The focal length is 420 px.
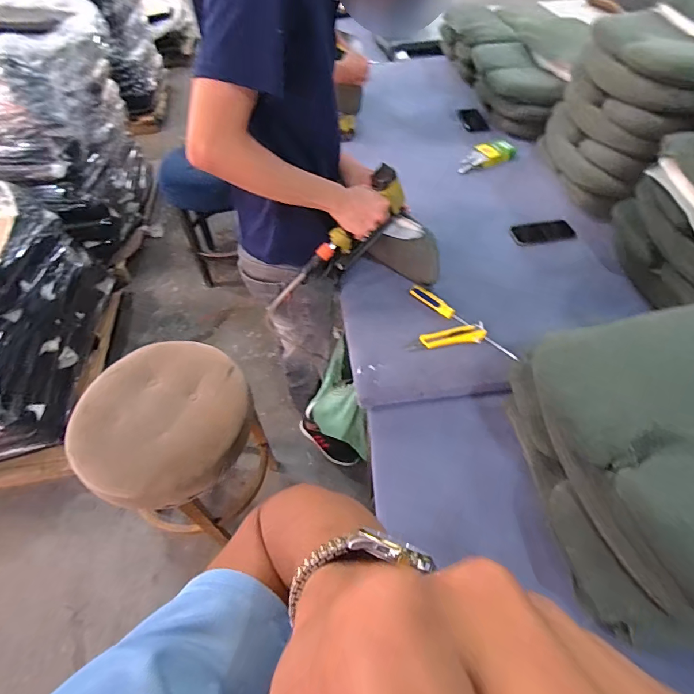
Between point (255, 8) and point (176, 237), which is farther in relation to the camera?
point (176, 237)

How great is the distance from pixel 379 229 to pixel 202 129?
1.382 feet

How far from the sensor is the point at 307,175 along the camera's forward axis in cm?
72.9

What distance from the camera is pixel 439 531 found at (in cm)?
84.4

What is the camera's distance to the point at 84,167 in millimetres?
2011

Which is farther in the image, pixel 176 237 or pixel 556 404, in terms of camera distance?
pixel 176 237

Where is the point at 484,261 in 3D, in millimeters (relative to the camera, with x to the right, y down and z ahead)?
(338, -209, 1020)

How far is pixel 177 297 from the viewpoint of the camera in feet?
7.260

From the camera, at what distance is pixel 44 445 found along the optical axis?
1.532m

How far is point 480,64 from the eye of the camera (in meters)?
1.501

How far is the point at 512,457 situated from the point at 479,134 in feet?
4.048

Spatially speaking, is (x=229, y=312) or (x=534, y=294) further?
(x=229, y=312)

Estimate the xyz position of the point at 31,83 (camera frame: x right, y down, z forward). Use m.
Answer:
(-1.223, -1.024, 1.616)

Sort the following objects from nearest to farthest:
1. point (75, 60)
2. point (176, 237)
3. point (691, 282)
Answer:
point (691, 282)
point (75, 60)
point (176, 237)

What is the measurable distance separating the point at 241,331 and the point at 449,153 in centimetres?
121.0

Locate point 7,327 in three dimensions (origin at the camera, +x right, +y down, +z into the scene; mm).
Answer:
(-1169, -68, 1432)

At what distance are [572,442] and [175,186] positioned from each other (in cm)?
193.7

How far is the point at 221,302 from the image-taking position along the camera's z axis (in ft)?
7.092

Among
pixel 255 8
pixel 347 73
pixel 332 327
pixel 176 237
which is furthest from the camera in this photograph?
pixel 176 237

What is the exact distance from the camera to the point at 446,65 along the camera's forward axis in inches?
72.71

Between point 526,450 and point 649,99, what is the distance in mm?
886

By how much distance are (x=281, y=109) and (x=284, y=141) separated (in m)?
0.048

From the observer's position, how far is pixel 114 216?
2.122 meters
